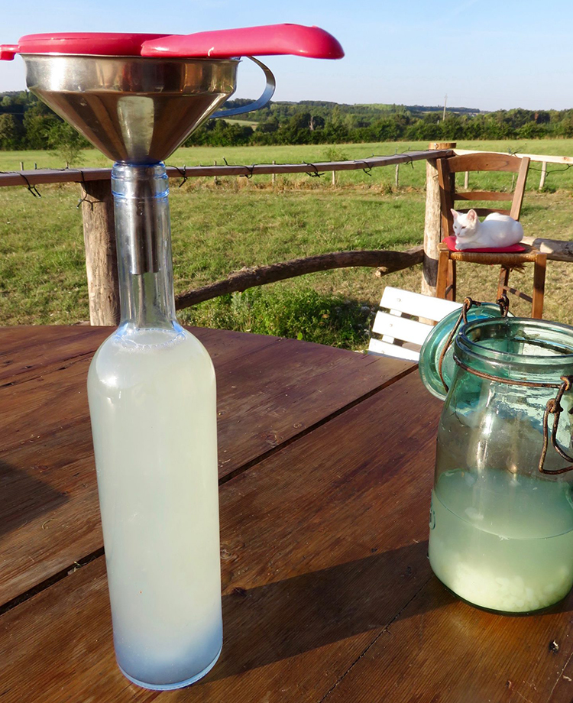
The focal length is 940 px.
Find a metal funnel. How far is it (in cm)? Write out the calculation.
Location: (132, 99)
Endpoints: (28, 87), (222, 102)
Apparent size = sqrt((222 - 28)^2 + (102 - 87)^2) = 195 px
True size: about 12.1 cm
Distance from the camera = focal length * true size / apparent size = 940 * 12.1 / 195 = 58.3 cm
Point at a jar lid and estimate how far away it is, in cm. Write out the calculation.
Location: (441, 341)
Endpoints: (423, 383), (482, 302)
Apparent size = sqrt((482 - 423)^2 + (383 - 302)^2) = 100 px
True size: about 8.9 cm
Distance from the camera = focal length * true size / apparent size = 940 * 8.9 / 100 = 83.7 cm
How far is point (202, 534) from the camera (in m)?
0.664
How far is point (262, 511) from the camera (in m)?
0.869
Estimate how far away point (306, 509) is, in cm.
87.1
